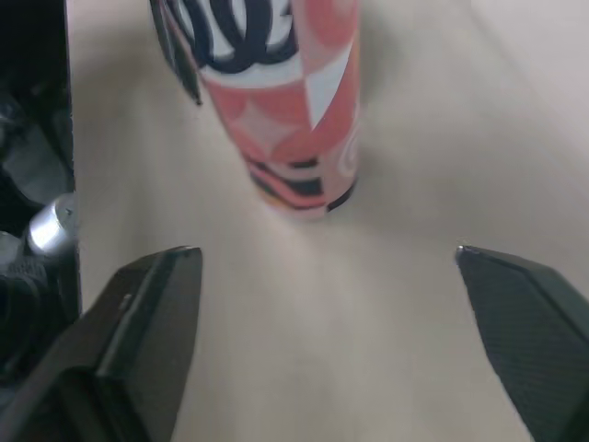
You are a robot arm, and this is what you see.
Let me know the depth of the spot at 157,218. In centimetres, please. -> That's 21.5 centimeters.
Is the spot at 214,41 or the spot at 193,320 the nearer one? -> The closer one is the spot at 193,320.
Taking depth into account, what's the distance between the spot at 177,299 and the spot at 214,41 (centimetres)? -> My estimate is 7.9 centimeters.
